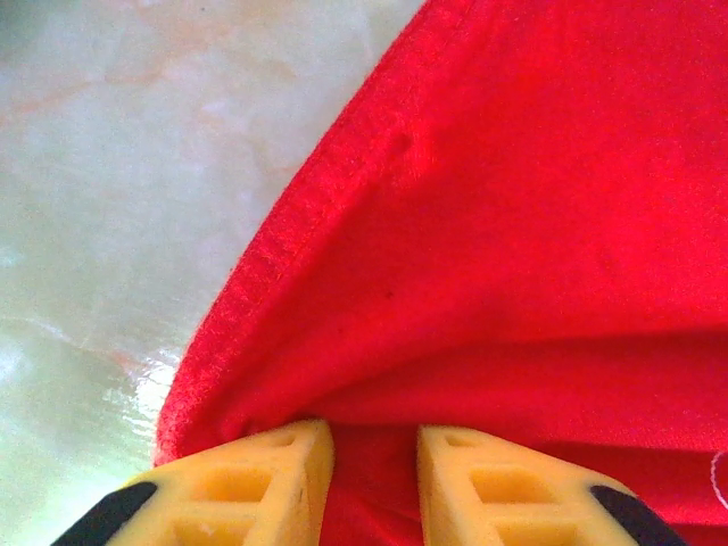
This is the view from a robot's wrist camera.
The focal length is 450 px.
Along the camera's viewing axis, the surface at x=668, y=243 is 0.080 m out.
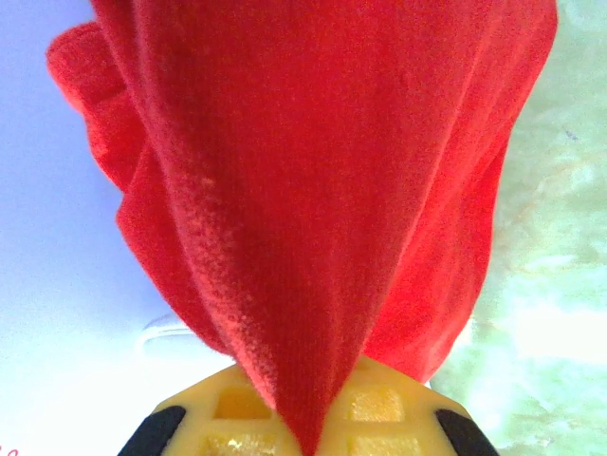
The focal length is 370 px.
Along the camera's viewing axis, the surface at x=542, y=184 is 0.253 m out.
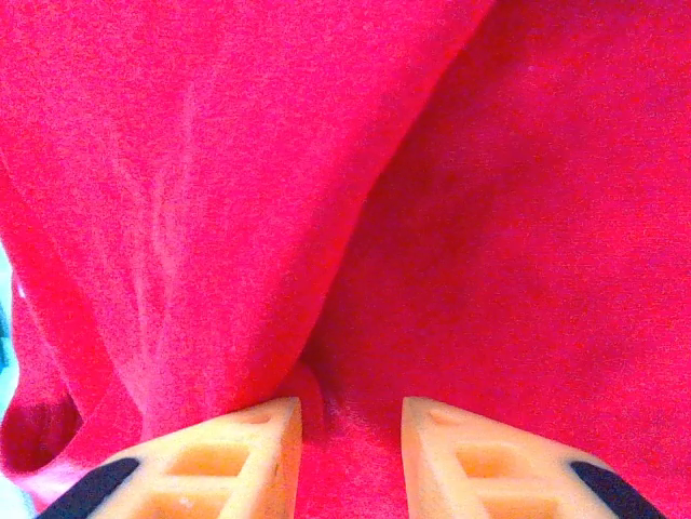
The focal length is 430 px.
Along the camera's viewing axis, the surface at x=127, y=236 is 0.122 m out.
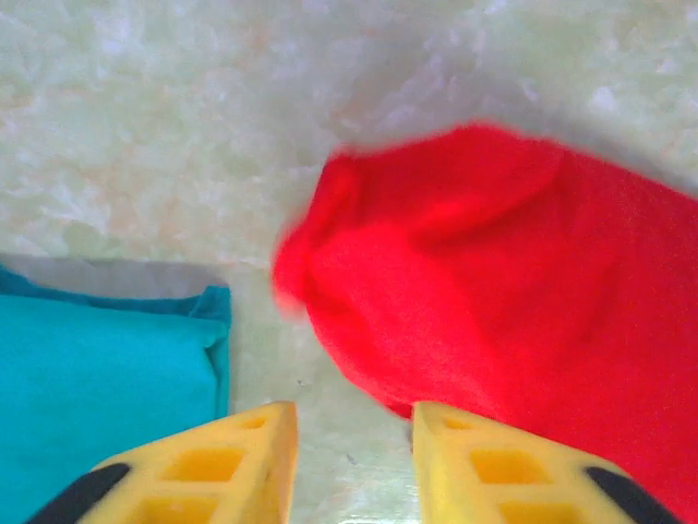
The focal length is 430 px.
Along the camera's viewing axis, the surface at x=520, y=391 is 0.250 m out.
